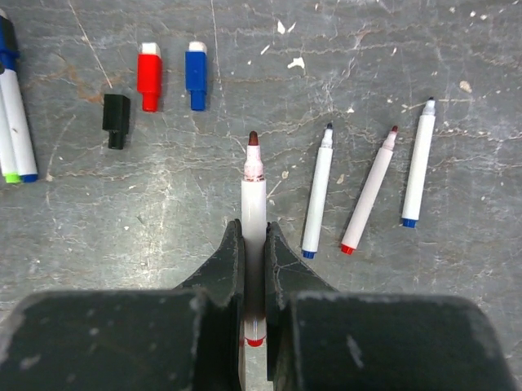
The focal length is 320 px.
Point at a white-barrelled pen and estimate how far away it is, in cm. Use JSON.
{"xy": [369, 195], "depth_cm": 20.1}
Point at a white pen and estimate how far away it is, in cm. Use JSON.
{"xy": [426, 122], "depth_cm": 20.0}
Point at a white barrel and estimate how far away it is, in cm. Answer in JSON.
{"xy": [20, 138], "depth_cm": 19.8}
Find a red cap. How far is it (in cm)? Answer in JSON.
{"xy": [345, 248], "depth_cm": 20.3}
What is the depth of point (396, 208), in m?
0.210
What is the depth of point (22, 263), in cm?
21.0
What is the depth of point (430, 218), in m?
0.210
